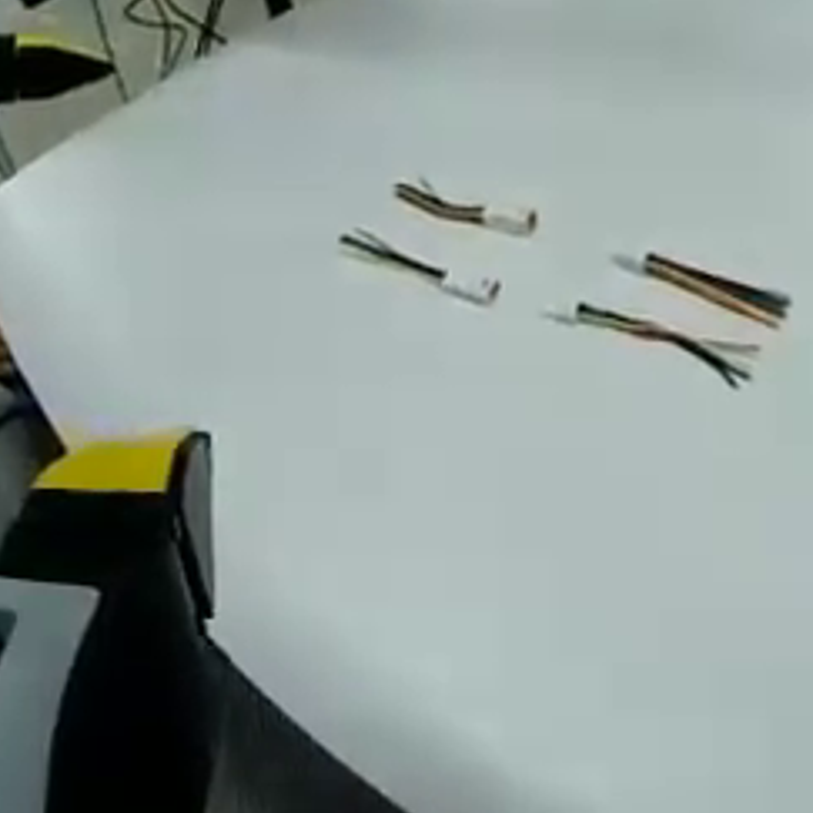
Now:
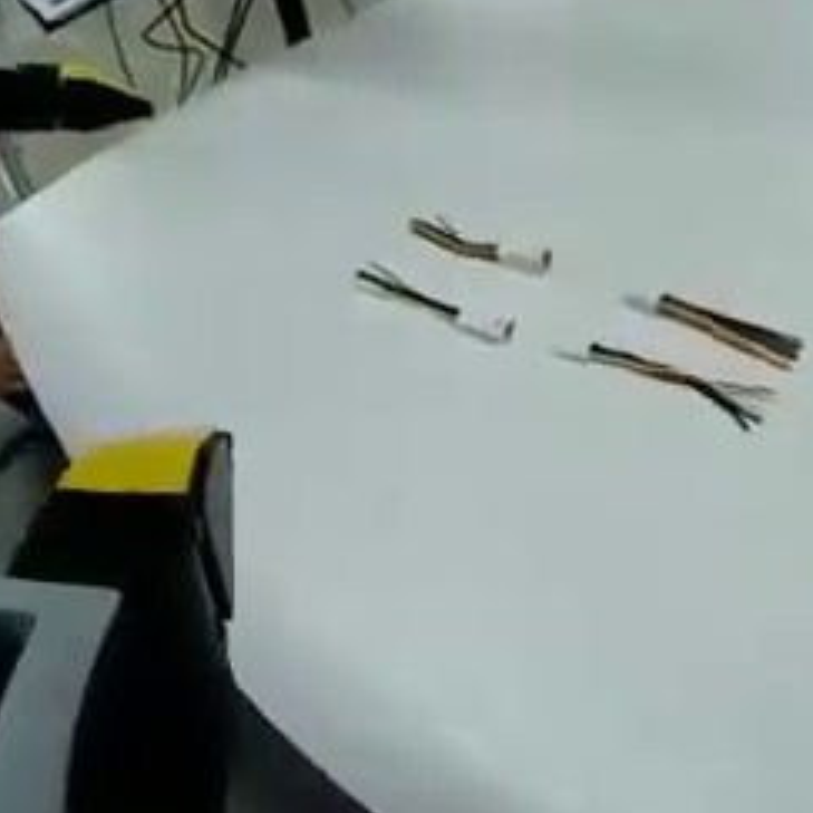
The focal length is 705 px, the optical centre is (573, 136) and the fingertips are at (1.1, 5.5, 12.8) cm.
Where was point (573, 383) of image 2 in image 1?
[560, 344]
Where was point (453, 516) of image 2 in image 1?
[441, 480]
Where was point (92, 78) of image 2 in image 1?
[51, 44]
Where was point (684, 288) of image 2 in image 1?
[671, 249]
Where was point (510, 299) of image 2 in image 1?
[495, 260]
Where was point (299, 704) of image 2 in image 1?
[293, 683]
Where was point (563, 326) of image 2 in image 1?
[550, 286]
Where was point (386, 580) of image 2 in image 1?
[374, 549]
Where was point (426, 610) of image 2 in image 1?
[416, 578]
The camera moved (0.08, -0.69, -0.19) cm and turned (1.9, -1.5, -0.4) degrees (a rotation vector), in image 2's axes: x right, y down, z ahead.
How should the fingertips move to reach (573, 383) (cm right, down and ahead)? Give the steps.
Match in image 1: (560, 344)
Lens distortion: too large to triangulate
Estimated depth ≈ 28.2 cm
Right of the camera ≈ 0.0 cm
Down from the camera ≈ 10.3 cm
From the fingertips = (right, down, depth) − fingertips = (0.0, 10.3, 28.2) − (1.1, 5.5, 12.8) = (-1.1, 4.8, 15.4) cm
Would closing now pinch that exact spot? no
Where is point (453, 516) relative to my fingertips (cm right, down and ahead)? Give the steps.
Match in image 1: (441, 480)
Lens distortion: too large to triangulate
Estimated depth ≈ 22.9 cm
Right of the camera ≈ -4.4 cm
Down from the camera ≈ 14.0 cm
From the fingertips = (right, down, depth) − fingertips = (-4.4, 14.0, 22.9) − (1.1, 5.5, 12.8) = (-5.5, 8.5, 10.1) cm
Would closing now pinch that exact spot? no
